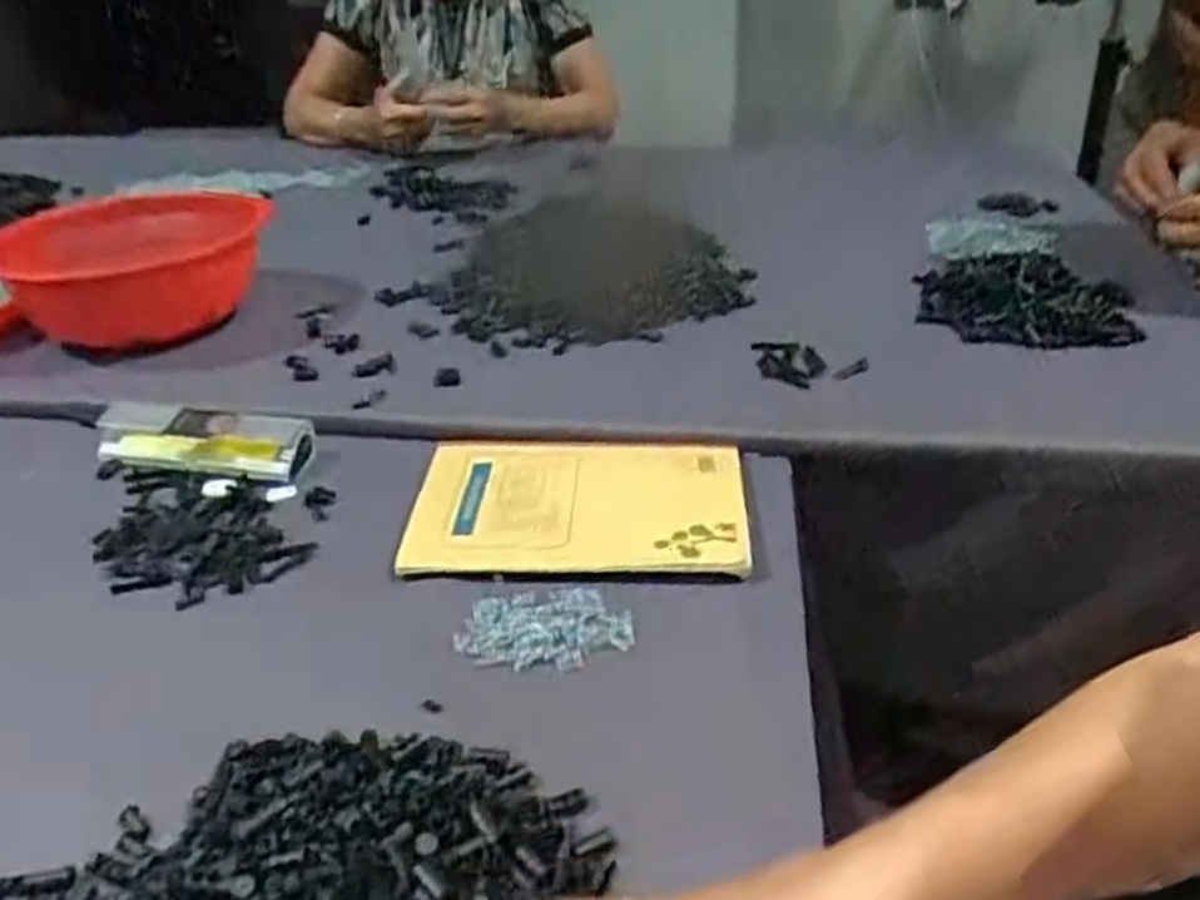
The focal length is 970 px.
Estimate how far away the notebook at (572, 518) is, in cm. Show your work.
Opposite edges: (412, 507), (748, 509)
Actual span ~ 21.0 cm
Span in the image = sqrt((748 - 412)**2 + (509 - 507)**2) = 336 px
Depth = focal length * actual span / span in the image = 970 * 21.0 / 336 = 60.6 cm
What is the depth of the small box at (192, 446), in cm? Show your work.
Opposite edges: (98, 427), (312, 450)
Actual span ~ 15.2 cm
Span in the image = sqrt((312 - 98)**2 + (450 - 427)**2) = 215 px
Depth = focal length * actual span / span in the image = 970 * 15.2 / 215 = 68.6 cm
